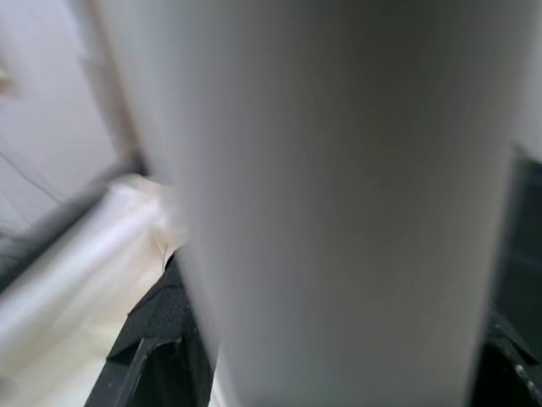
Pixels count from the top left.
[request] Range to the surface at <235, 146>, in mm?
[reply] 46
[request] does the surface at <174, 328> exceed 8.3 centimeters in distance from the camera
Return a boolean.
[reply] false
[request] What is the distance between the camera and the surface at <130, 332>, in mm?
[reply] 64
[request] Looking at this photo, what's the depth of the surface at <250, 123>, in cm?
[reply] 4.5
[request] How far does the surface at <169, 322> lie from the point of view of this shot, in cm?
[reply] 6.5
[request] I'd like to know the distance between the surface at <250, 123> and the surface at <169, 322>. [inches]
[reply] 1.7
